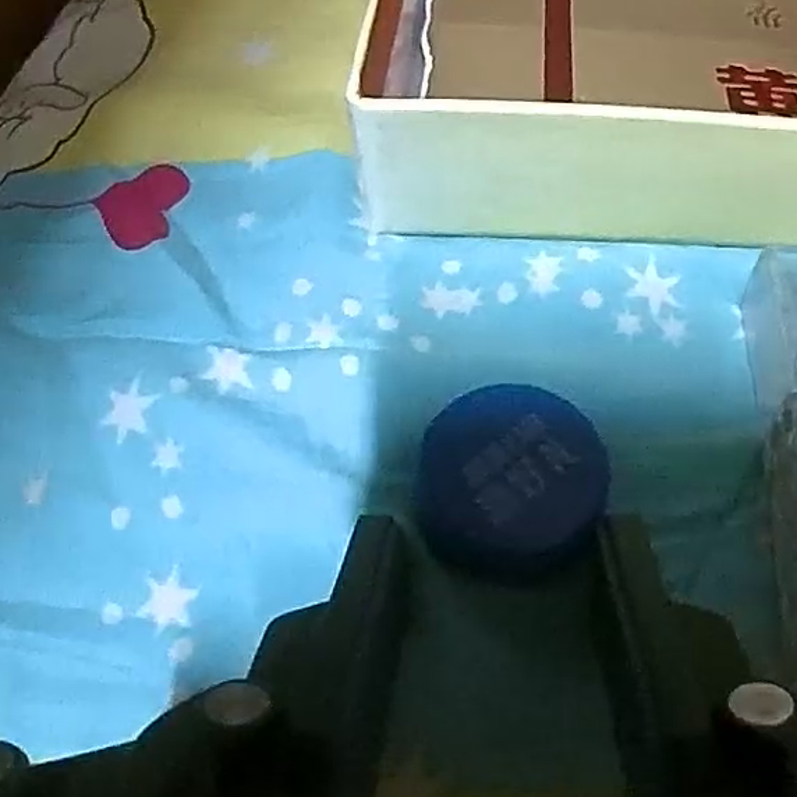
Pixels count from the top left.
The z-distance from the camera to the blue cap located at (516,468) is 12.3 cm.
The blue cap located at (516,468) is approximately 2.7 cm in width.
